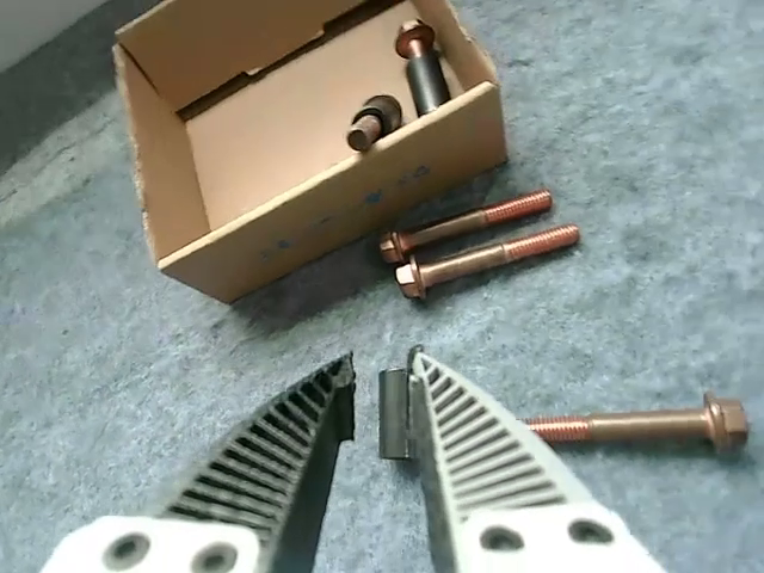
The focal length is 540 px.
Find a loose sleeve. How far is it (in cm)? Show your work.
Pixel: (392, 414)
Endpoints: (392, 370), (394, 458)
Size in pixels = √((394 − 392)² + (458 − 370)²) = 88 px
True size ≈ 3.2 cm
Depth = focal length × true size / size in pixels = 540 × 3.2 / 88 = 19.6 cm
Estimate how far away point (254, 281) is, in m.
0.253
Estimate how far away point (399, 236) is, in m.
0.231
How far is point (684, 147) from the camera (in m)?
0.216
